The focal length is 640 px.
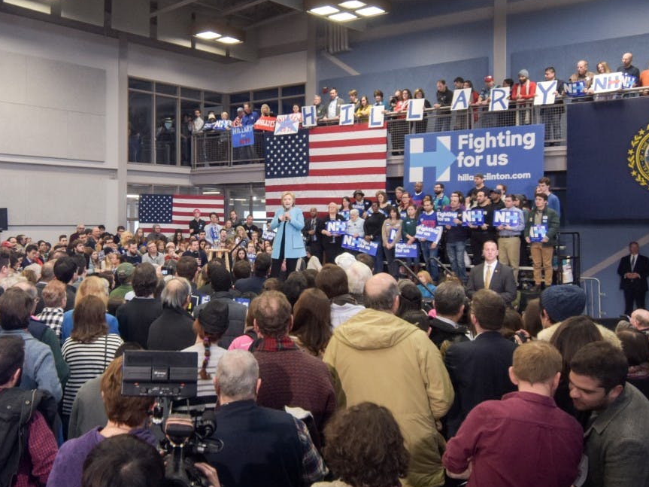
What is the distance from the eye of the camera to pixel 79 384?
3724 mm

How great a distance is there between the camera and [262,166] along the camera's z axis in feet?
59.8

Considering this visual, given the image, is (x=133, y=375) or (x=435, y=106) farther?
(x=435, y=106)

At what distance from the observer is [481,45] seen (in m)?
16.5

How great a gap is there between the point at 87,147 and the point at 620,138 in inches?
557

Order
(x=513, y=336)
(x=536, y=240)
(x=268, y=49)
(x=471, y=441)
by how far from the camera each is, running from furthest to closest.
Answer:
(x=268, y=49) > (x=536, y=240) > (x=513, y=336) > (x=471, y=441)

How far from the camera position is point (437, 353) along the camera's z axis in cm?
314

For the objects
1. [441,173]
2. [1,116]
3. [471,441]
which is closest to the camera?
[471,441]

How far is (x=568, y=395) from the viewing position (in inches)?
112

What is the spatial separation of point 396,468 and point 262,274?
14.1 ft

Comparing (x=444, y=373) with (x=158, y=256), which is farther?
(x=158, y=256)

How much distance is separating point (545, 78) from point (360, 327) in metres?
12.2

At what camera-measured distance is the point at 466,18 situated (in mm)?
16778

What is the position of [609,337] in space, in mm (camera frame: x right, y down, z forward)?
(1392, 459, 3111)

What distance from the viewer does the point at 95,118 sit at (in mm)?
18706

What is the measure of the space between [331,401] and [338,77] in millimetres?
17250

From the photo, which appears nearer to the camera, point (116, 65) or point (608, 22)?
point (608, 22)

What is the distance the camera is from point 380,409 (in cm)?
211

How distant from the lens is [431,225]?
12.3m

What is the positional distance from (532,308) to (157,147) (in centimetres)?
1812

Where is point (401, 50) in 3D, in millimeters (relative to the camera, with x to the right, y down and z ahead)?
(2174, -5457, 18009)

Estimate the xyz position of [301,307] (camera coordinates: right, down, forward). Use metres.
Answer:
(-0.13, 0.36, 3.62)

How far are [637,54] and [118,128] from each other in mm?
14193
